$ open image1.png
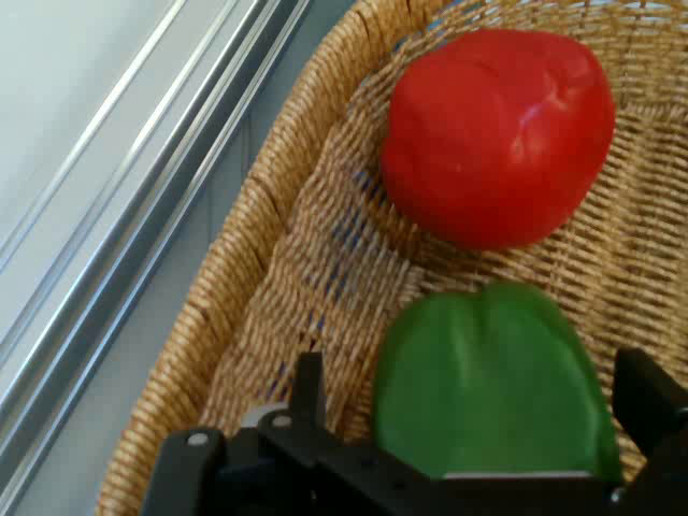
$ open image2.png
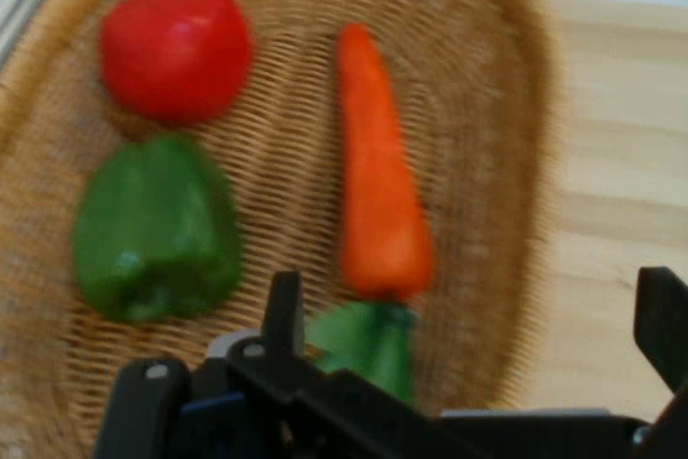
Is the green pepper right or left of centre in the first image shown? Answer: right
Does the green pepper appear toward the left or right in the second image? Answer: left
